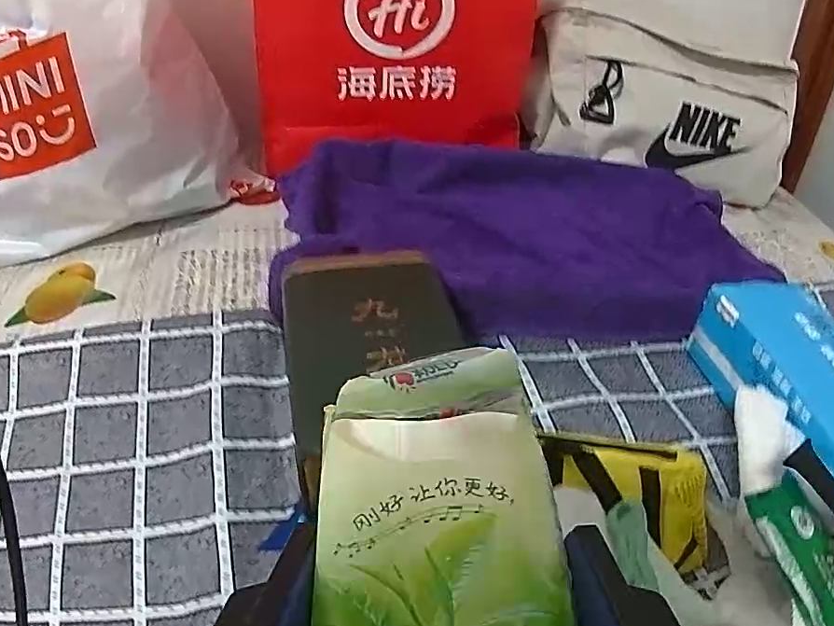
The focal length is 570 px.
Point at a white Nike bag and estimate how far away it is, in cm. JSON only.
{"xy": [628, 91], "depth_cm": 45.6}
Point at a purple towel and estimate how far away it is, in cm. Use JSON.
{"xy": [555, 247], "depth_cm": 41.2}
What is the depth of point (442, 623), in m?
0.10
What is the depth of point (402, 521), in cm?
10.7
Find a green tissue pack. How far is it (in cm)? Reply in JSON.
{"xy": [441, 605], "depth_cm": 9.7}
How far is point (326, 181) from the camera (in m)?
0.41
